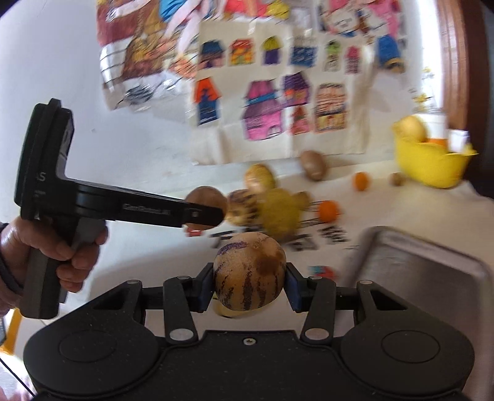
Q1. Quick check: width of the yellow fruit at (280, 213) (inches)? Tell me briefly.
A1. 1.8 inches wide.

Q2. Who's closer to the camera, the metal tray at (405, 273) or the yellow bowl at (428, 163)? Answer in a sentence.
A2. That would be the metal tray.

Q3. How far from the camera would you say the yellow fruit at (280, 213) is (inches)? Answer in a sentence.
A3. It's about 10.4 inches away.

